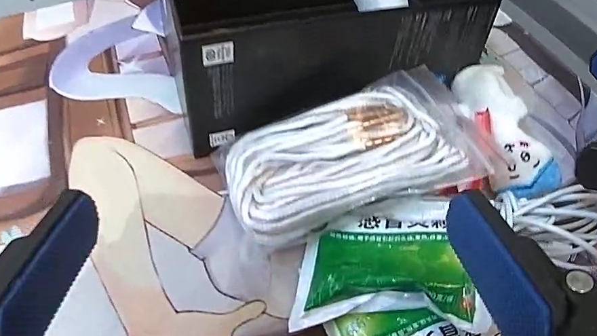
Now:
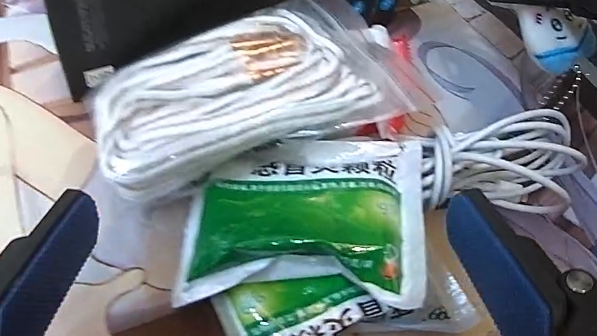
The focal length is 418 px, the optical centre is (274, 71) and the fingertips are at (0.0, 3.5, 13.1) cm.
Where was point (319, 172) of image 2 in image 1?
[414, 226]
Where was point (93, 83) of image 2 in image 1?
[215, 143]
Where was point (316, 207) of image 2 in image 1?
[410, 254]
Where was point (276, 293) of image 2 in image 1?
[375, 321]
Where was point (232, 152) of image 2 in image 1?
[350, 207]
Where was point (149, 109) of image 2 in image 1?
[277, 169]
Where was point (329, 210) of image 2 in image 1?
[420, 256]
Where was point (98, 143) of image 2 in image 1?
[233, 196]
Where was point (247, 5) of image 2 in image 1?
[355, 81]
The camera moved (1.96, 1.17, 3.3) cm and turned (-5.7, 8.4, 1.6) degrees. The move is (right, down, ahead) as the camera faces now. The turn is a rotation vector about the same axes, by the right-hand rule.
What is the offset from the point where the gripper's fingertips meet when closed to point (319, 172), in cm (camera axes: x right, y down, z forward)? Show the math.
Same point in image 1: (414, 226)
Lens distortion: too large to triangulate
Estimated depth ≈ 13.7 cm
Right of the camera = (x − centre x) × depth ÷ focal length = (319 − 274) × 13.7 ÷ 418 = 1.5 cm
Down from the camera = (y − centre y) × depth ÷ focal length = (172 − 71) × 13.7 ÷ 418 = 3.3 cm
From the fingertips = (right, down, depth) − fingertips = (1.5, 3.3, 13.7) − (0.0, 3.5, 13.1) = (1.5, -0.2, 0.6) cm
Between the fingers? maybe
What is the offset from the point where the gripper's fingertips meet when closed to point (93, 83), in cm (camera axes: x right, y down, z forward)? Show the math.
Same point in image 1: (215, 143)
Lens distortion: too large to triangulate
Estimated depth ≈ 16.6 cm
Right of the camera ≈ -7.7 cm
Down from the camera ≈ 0.5 cm
From the fingertips = (right, down, depth) − fingertips = (-7.7, 0.5, 16.6) − (0.0, 3.5, 13.1) = (-7.7, -3.0, 3.5) cm
Between the fingers? no
